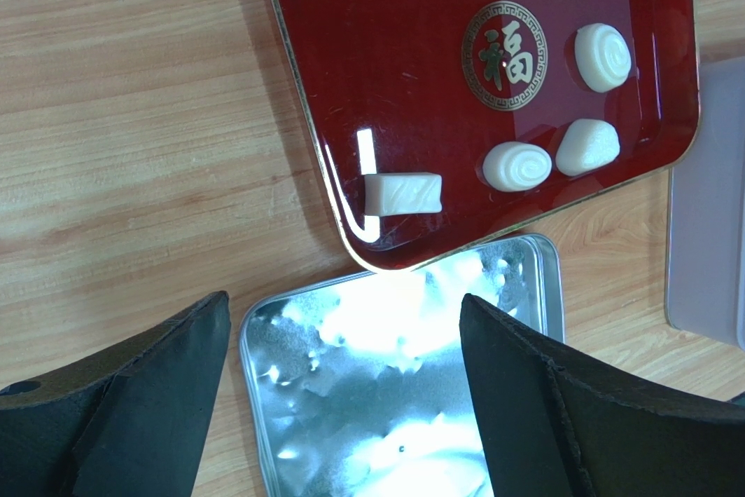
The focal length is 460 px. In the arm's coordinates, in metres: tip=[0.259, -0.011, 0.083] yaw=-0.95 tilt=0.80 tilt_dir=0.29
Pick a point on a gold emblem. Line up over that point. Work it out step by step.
Gold emblem: at (503, 43)
Spot straight below the gripper: (294, 268)
Error right in the image ≈ 0.111 m
Error up in the image ≈ 0.116 m
Image right, in the arm's axes = (cos(yaw), sin(yaw)) = (cos(-0.95), sin(-0.95)) = (0.582, -0.813)
Image up, in the arm's axes = (-sin(yaw), cos(yaw)) = (0.813, 0.582)
Move = error right * image right + error up * image up = 0.111 * (0.582, -0.813) + 0.116 * (0.813, 0.582) = (0.159, -0.023) m
Goal = tip + move = (0.259, -0.011) + (0.159, -0.023) = (0.418, -0.034) m
Distance to move = sqrt(0.159^2 + (-0.023)^2) = 0.161 m
Lined up before moving (within 0.02 m)? 0.161 >= 0.02, so no
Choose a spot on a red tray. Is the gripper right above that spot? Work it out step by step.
Red tray: at (407, 113)
Spot straight below the gripper: (294, 268)
Error right in the image ≈ 0.057 m
Error up in the image ≈ 0.076 m
Image right, in the arm's axes = (cos(yaw), sin(yaw)) = (cos(-0.95), sin(-0.95)) = (0.582, -0.813)
Image up, in the arm's axes = (-sin(yaw), cos(yaw)) = (0.813, 0.582)
Move = error right * image right + error up * image up = 0.057 * (0.582, -0.813) + 0.076 * (0.813, 0.582) = (0.095, -0.002) m
Goal = tip + move = (0.259, -0.011) + (0.095, -0.002) = (0.354, -0.013) m
Distance to move = sqrt(0.095^2 + (-0.002)^2) = 0.095 m
Lined up (within 0.02 m)? 0.095 >= 0.02, so no
